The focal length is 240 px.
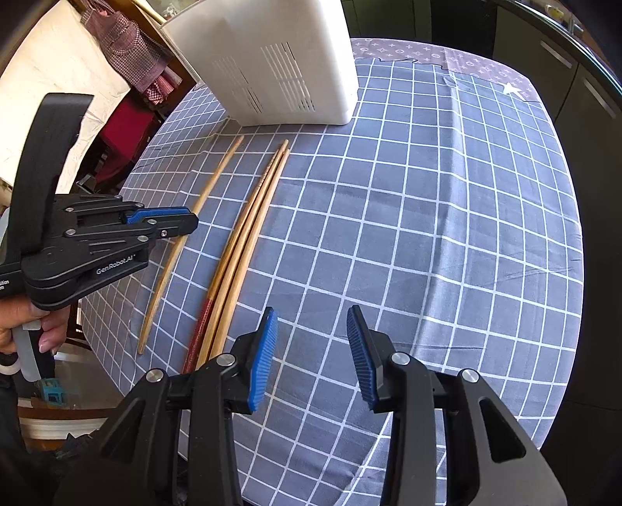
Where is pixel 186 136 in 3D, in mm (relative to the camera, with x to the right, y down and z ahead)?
(-174, -171, 278)

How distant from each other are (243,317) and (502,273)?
19.1cm

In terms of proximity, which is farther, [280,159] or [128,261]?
[280,159]

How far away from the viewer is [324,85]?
156 mm

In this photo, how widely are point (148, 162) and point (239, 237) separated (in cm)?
26.0

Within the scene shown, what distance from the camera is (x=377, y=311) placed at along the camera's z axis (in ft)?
0.479

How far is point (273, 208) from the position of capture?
0.191 meters

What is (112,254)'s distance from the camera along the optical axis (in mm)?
101

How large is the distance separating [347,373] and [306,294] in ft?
0.197

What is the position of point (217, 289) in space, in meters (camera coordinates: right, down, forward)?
(-0.073, 0.026, 0.181)

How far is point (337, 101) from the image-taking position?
17.0cm

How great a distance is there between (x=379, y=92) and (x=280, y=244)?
0.635 feet

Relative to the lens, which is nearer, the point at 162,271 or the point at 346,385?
the point at 346,385

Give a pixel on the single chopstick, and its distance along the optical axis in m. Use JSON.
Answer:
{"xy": [202, 199], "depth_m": 0.219}

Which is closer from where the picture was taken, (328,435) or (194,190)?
(328,435)

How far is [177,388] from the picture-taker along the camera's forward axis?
0.060 metres

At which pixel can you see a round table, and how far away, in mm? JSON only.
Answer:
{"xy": [467, 234], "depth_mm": 142}

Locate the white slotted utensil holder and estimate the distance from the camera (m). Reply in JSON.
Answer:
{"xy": [280, 62], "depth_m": 0.140}

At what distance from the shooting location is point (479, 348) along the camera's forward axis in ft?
0.387

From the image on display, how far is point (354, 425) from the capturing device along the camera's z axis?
126mm
